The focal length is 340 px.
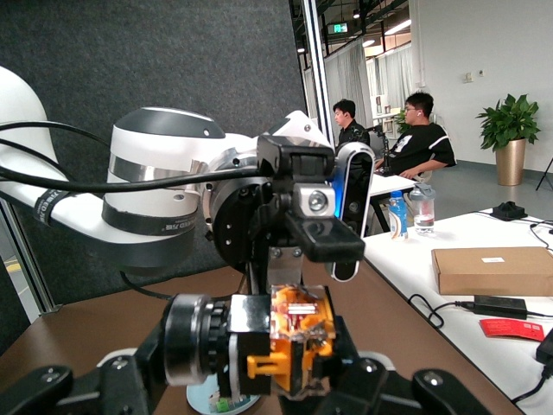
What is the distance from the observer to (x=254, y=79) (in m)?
1.249

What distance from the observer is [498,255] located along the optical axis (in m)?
0.953

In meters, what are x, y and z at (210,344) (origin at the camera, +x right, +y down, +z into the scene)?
(-0.025, 0.049, 0.120)

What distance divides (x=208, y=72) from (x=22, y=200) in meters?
1.005

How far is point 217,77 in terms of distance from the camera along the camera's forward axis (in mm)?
1224

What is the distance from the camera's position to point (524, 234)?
1166 mm

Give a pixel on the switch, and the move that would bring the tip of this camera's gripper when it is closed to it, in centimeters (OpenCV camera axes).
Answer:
[298, 341], offset (1.8, -1.3, -4.7)

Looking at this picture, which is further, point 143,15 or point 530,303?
point 143,15

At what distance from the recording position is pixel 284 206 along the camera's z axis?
16.1 cm

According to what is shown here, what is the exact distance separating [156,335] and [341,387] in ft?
0.241

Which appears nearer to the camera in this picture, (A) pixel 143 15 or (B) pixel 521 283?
(B) pixel 521 283

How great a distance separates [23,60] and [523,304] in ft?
5.382

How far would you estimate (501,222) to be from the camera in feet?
4.236

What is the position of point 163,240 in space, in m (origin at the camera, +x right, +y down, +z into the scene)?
(-0.102, 0.028, 0.297)

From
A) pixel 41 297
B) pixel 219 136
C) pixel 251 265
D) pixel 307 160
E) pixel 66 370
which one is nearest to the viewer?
pixel 66 370

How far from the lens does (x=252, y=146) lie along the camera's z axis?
26.5cm

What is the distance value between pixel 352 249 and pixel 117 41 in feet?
4.291

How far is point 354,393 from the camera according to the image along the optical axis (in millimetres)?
94
